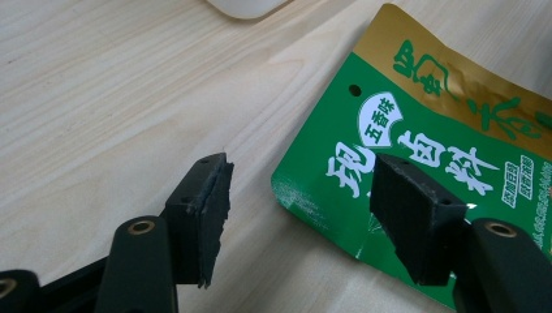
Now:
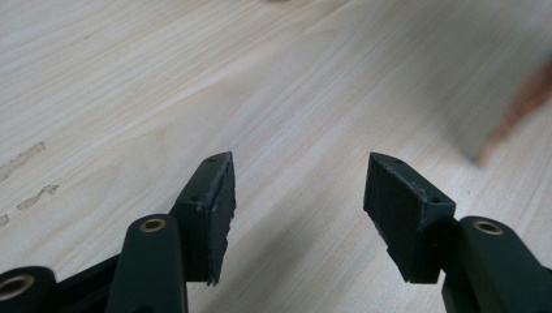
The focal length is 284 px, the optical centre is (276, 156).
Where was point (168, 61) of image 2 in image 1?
[111, 93]
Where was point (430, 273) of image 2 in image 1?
on the gripper
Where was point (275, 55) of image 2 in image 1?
[236, 87]
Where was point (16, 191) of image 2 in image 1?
out of view
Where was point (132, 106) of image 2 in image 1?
[62, 148]
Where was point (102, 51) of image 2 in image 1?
[29, 79]
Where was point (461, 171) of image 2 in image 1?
hidden
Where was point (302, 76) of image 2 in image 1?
[266, 111]
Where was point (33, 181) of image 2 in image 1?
out of view
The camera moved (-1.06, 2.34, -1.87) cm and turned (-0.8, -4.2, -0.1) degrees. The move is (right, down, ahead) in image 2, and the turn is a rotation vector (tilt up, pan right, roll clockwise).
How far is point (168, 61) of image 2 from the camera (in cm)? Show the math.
In image 1: (111, 93)
Lens distortion: small
Corrected for the turn = (111, 93) rotated by (0.8, 4.2, 0.1) degrees = (137, 91)
Disparity in x = 137 - 168 = -31 px
Pixels from centre = 137 - 276 = -139 px
Depth = (focal length * move right - pixels from centre * move ahead) / disparity = (284 * (-1.06) - (-139) * (-1.87)) / (-31) = (-301.04 - 259.93) / (-31) = -560.97 / (-31) = 18.1 cm
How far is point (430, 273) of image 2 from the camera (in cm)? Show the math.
In image 1: it moves with the camera, so can't triangulate
Depth by eye ≈ 7.4 cm
